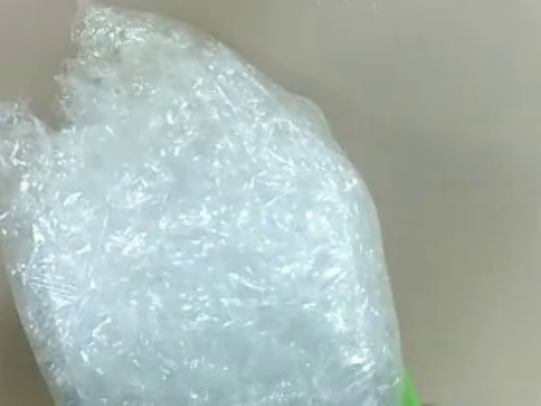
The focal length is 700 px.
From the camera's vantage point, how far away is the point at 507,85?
179 millimetres

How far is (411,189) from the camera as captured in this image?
0.603 ft

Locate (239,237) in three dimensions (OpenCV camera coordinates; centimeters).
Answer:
(-0.4, 0.5, 9.8)

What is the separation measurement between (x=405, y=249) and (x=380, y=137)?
0.032 meters

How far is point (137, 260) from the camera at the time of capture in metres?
0.097

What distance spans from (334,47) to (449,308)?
0.266 feet

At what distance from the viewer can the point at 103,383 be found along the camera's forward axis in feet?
0.324

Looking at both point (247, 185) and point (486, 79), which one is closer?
point (247, 185)

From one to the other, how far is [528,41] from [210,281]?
12.3cm

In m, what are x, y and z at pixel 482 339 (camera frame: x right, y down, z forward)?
(0.063, 0.041, 0.199)

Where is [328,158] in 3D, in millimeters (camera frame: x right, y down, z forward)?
(8, -6, 101)

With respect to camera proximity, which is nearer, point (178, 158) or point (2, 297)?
point (178, 158)

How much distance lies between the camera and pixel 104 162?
9.8 cm

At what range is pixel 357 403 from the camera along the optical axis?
0.104 meters

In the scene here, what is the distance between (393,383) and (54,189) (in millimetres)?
60

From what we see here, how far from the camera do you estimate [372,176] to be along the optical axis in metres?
0.182

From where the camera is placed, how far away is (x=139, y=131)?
0.100m

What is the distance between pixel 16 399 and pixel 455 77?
0.153 m

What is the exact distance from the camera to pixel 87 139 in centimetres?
9.9

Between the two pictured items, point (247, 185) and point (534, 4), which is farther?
point (534, 4)
